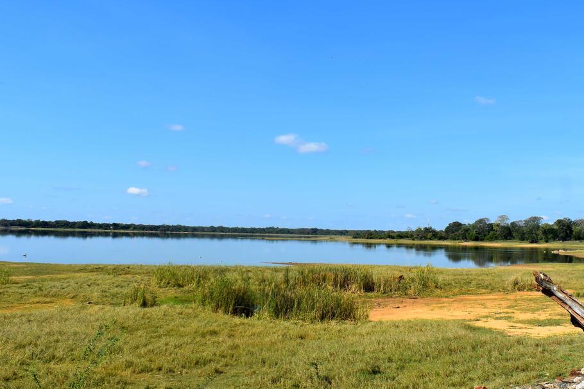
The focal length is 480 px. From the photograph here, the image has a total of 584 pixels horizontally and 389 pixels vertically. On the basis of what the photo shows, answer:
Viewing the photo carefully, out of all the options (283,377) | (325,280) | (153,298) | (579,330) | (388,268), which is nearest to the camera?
(283,377)

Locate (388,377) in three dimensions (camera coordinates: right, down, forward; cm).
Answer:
(188, 352, 911)

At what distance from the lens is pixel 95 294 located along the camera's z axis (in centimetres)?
2156

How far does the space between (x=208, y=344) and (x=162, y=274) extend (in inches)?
615

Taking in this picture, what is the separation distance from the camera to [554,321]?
46.8ft

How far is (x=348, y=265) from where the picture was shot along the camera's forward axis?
100 ft

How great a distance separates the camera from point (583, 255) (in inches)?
2572

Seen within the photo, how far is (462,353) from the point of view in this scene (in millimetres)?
10260

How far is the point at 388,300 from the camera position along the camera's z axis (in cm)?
2315

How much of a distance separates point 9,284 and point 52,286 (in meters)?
2.82

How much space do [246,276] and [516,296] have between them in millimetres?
14003

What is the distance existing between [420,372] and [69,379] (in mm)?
6587

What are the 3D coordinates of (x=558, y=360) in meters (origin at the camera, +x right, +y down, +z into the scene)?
(5.27, 3.28, 9.01)

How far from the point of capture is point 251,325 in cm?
1469

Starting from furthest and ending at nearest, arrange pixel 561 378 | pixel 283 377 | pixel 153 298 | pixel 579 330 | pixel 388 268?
pixel 388 268 > pixel 153 298 > pixel 579 330 > pixel 283 377 > pixel 561 378

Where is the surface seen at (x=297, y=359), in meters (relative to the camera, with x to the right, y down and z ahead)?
(0.15, 3.63, 10.59)

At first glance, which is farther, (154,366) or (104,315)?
(104,315)

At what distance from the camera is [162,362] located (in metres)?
10.6

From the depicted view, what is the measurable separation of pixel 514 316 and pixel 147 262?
3862 cm

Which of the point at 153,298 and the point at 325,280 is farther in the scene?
the point at 325,280

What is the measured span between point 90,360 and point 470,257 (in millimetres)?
59431

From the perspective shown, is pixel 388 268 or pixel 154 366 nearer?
pixel 154 366

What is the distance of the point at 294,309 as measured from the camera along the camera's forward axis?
54.6ft
